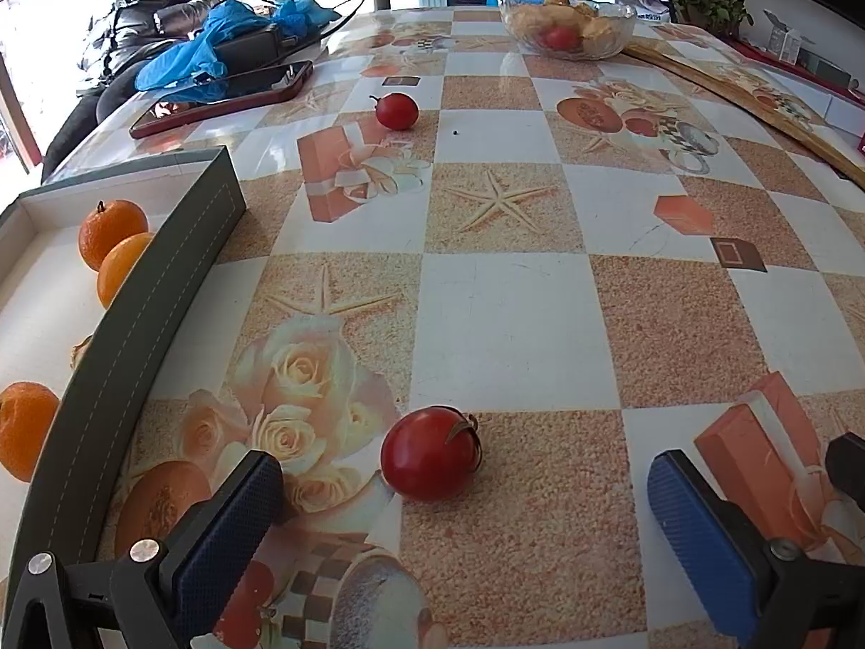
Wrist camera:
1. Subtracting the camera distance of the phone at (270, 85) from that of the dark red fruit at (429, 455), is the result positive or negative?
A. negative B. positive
A
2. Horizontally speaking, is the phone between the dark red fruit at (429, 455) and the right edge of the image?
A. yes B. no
B
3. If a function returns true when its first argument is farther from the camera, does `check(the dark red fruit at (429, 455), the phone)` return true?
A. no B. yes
A
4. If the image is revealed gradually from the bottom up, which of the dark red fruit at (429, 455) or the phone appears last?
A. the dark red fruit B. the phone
B
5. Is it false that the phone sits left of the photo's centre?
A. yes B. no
B
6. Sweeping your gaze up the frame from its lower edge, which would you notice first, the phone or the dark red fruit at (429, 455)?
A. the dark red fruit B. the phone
A
